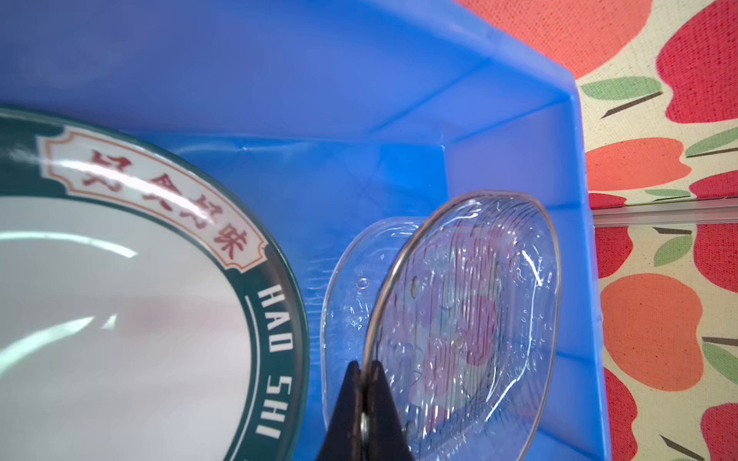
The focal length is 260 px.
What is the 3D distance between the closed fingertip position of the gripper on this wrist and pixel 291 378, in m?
0.05

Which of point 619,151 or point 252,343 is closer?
point 252,343

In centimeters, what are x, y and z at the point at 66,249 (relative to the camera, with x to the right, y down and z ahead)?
(-10.2, 0.8, 8.8)

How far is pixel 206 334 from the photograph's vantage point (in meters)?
0.11

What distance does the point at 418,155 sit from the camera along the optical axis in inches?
8.10

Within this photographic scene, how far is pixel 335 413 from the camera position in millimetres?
69

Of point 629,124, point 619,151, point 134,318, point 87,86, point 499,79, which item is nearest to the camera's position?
point 87,86

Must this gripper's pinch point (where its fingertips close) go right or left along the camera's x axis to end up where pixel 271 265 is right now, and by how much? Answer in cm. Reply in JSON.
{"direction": "left", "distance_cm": 4.2}

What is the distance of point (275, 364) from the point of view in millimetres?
120

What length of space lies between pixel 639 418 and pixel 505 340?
568 mm

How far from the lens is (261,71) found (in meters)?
0.09

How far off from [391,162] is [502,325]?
0.406ft

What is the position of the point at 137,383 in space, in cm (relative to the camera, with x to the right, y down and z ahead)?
(-8.7, 5.6, 9.8)

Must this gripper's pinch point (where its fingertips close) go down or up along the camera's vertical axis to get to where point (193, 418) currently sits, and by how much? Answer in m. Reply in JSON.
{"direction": "down", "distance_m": 0.024}

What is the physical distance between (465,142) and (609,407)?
62.6 cm

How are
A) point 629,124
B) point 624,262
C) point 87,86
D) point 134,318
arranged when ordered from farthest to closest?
point 624,262
point 629,124
point 134,318
point 87,86

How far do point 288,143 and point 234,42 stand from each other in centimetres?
7.4

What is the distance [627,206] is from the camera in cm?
50.3

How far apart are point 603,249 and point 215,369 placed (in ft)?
2.35

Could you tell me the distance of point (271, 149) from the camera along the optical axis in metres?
0.14

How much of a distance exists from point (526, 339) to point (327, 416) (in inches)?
5.12

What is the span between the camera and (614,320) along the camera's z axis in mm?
512

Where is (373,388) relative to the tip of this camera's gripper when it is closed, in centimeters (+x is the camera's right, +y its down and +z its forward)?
(0.4, -0.5, -1.7)

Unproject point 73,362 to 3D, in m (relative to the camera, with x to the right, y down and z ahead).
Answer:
(-0.100, 0.044, 0.089)

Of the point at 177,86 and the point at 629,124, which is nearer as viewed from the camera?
the point at 177,86

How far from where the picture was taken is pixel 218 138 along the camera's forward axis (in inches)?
4.88

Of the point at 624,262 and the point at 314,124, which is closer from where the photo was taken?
the point at 314,124
